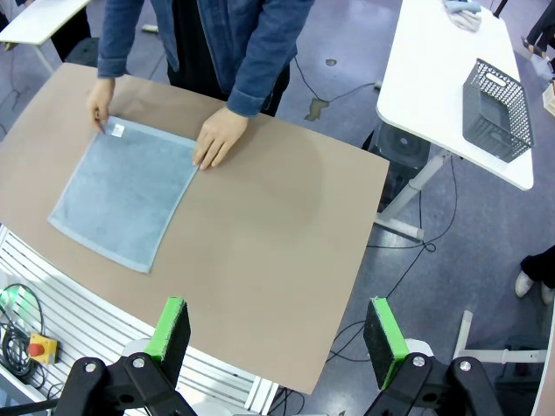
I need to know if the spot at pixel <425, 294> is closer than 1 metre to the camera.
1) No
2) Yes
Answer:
1)
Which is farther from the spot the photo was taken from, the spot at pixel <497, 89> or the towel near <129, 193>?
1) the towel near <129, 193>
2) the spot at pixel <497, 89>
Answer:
2)
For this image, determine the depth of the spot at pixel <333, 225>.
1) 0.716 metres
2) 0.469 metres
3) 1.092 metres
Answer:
1)
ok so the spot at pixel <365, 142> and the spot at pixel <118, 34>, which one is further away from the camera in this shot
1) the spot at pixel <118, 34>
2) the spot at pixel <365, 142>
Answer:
2)
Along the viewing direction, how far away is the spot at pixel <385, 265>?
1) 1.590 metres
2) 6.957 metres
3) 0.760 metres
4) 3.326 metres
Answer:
1)
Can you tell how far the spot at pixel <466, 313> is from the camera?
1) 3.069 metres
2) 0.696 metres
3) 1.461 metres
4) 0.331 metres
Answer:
3)
